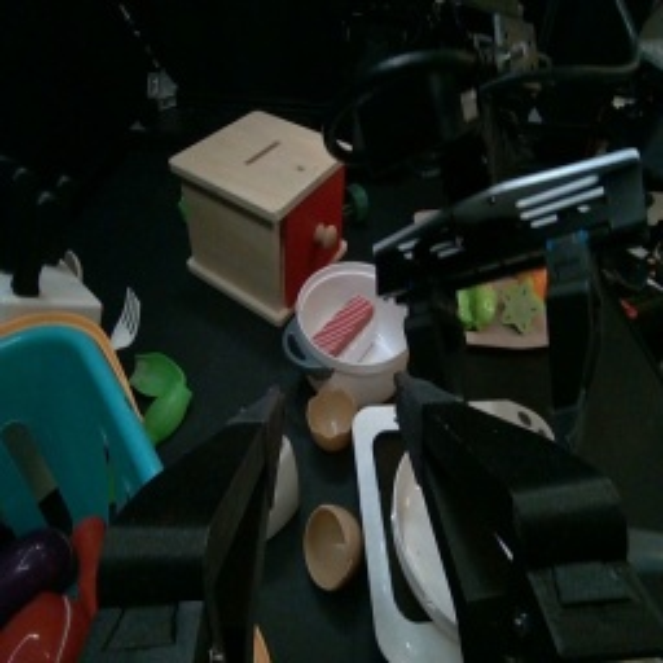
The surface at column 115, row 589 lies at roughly 6.8 cm from the camera.
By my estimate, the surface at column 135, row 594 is 6.9 cm from the camera.
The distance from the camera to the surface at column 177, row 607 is 6.9 cm.
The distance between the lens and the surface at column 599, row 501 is 7.2 cm.
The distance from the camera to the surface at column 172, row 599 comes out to 6.9 cm.
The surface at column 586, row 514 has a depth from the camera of 7.2 cm.
